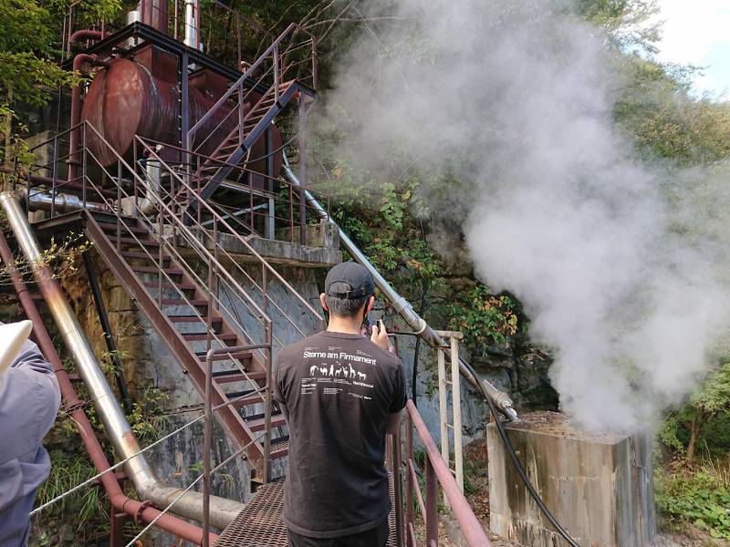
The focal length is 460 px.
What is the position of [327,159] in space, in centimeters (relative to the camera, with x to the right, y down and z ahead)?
(-95, -288, 1153)

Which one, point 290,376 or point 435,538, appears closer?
point 290,376

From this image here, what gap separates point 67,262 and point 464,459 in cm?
821

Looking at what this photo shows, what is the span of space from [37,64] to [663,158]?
12720 millimetres

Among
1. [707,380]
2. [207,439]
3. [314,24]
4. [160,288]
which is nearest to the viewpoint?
[207,439]

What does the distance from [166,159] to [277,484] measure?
5.90 meters

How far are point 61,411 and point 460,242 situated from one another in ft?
29.4

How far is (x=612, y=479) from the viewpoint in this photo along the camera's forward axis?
6656mm

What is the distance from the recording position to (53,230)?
6164 mm

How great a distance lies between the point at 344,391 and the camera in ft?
5.55

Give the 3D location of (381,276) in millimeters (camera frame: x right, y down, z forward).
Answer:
(355, 67, 9633)

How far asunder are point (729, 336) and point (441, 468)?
10858mm

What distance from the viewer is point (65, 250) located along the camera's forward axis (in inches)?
237

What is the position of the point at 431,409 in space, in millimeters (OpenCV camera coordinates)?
(1442, 2975, 10000)

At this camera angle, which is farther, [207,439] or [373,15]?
[373,15]

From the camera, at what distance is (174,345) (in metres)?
4.62

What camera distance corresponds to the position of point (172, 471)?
201 inches

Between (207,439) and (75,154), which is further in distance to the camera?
(75,154)

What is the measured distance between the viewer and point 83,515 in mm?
4645

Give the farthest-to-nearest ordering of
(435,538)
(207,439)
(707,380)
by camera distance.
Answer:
(707,380) → (207,439) → (435,538)

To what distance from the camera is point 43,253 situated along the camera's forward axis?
544 cm

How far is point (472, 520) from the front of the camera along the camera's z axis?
1.43 metres

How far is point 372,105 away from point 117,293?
8222 millimetres
